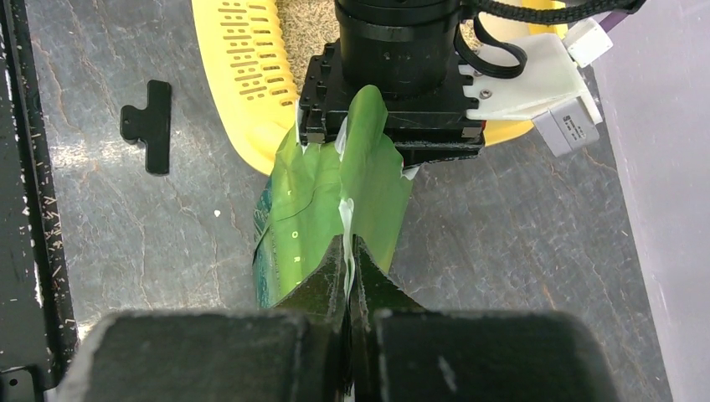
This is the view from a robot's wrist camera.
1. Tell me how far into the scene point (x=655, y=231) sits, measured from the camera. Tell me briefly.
50.0 centimetres.
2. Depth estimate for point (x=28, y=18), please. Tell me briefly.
I'd estimate 37.3 centimetres.
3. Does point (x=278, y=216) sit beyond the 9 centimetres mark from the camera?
yes
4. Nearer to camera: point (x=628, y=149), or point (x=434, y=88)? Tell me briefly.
Point (x=434, y=88) is in front.
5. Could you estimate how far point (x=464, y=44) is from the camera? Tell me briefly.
Roughly 18.5 centimetres.
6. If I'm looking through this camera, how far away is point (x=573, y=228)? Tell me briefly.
Maybe 49.6 centimetres.
